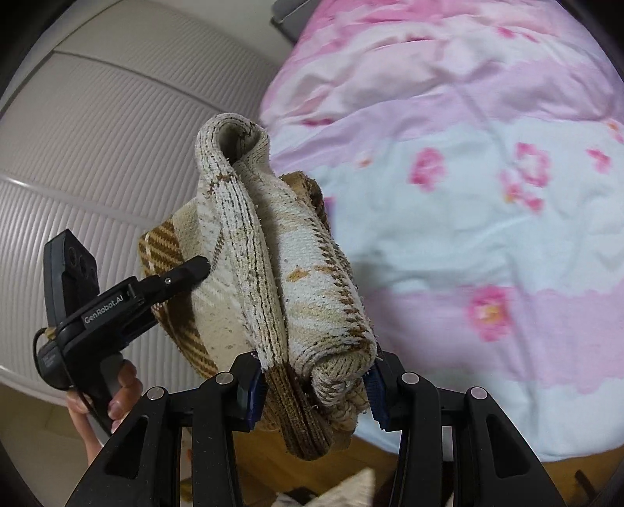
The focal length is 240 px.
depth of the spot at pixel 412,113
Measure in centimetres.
34.2 cm

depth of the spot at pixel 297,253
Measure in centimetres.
9.8 cm

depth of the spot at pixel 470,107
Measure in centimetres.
26.3 cm

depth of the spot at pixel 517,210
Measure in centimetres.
23.7 cm

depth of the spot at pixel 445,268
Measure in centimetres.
31.3 cm

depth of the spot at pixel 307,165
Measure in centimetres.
55.8 cm

